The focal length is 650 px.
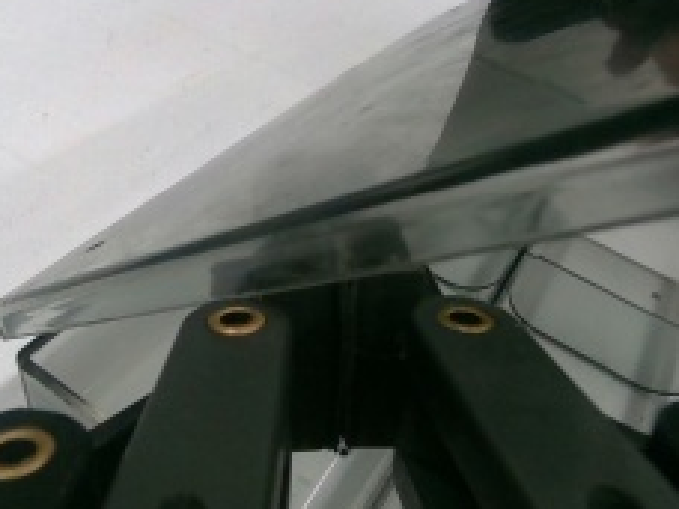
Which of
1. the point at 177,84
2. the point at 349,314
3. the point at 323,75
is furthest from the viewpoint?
the point at 323,75

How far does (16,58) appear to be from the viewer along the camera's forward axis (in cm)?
24.5

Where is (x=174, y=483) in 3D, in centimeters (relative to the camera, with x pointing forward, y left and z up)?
(5.2, 1.4, -1.9)

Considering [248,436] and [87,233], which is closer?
[248,436]

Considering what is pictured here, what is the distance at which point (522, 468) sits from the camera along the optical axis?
0.06m

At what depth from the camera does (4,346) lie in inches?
6.01

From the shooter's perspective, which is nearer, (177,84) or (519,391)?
(519,391)

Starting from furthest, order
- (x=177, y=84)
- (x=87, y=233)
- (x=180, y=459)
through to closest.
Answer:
(x=177, y=84) → (x=87, y=233) → (x=180, y=459)

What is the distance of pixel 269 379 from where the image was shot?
66mm

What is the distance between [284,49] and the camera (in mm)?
299

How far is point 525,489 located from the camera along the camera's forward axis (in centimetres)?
5.4

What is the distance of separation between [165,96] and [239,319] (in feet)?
0.63

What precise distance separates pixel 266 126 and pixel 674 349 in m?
0.16

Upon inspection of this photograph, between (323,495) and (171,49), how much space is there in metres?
0.21

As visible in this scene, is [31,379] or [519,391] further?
[31,379]

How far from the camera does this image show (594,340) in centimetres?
20.0

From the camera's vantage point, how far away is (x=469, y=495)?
0.241 ft

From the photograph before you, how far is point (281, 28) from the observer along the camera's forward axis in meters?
0.31

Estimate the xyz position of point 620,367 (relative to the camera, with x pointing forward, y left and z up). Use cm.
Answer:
(19.5, -8.1, -3.3)

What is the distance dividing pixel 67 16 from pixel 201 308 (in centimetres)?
25.0

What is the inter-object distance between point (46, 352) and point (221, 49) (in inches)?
8.13

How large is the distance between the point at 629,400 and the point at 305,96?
0.544ft

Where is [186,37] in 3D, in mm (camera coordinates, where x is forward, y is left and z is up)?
(288, 70, 98)
